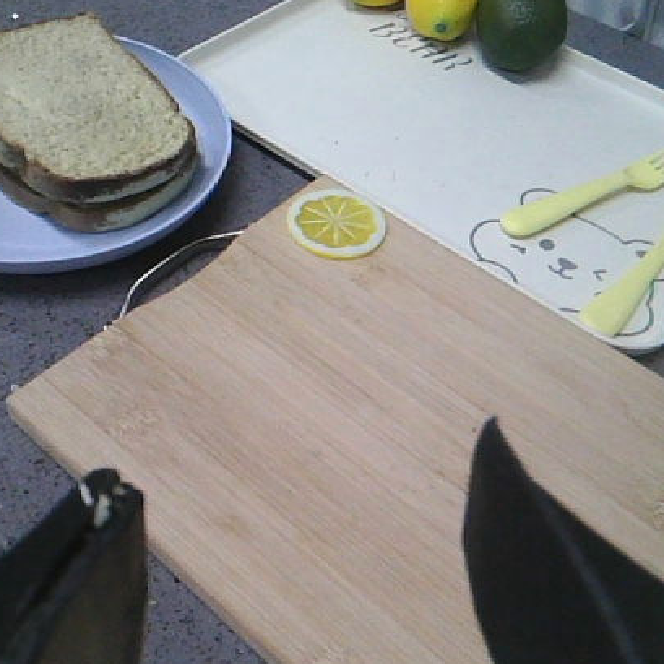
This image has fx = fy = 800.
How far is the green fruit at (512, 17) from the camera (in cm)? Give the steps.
Physical size ≈ 6.4 cm
Endpoints: (476, 17), (565, 17)
Size in pixels = 565 - 476 = 89 px
Depth = focal length * physical size / size in pixels = 800 * 6.4 / 89 = 57.5 cm
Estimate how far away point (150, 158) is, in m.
0.45
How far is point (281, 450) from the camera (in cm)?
36.7
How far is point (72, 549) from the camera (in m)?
0.09
